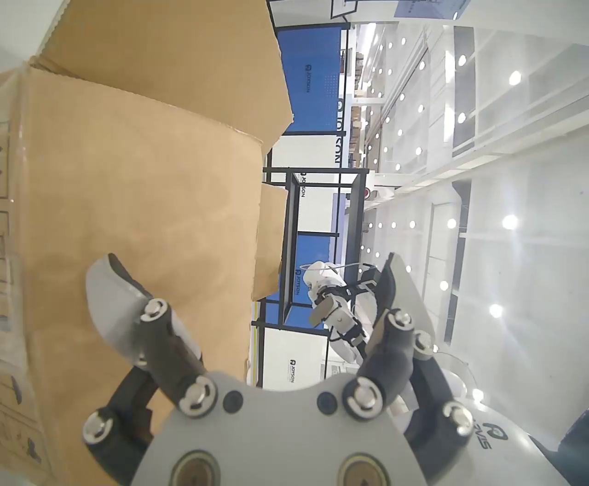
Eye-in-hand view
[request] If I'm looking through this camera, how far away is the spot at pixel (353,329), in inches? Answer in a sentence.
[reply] The estimated depth of the spot at pixel (353,329) from the camera is 16.7 in.
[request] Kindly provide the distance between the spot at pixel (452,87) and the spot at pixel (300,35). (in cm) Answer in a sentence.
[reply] The segment joining the spot at pixel (452,87) and the spot at pixel (300,35) has a length of 322.3 cm.
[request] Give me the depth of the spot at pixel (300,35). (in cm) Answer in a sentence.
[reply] The spot at pixel (300,35) is at a depth of 284.8 cm.
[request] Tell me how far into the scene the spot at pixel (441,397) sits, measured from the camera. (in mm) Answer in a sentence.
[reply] From the viewpoint of this photo, the spot at pixel (441,397) is 67 mm away.
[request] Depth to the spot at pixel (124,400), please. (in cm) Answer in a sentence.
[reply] The depth of the spot at pixel (124,400) is 7.2 cm.
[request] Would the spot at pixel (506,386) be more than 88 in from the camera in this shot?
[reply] yep
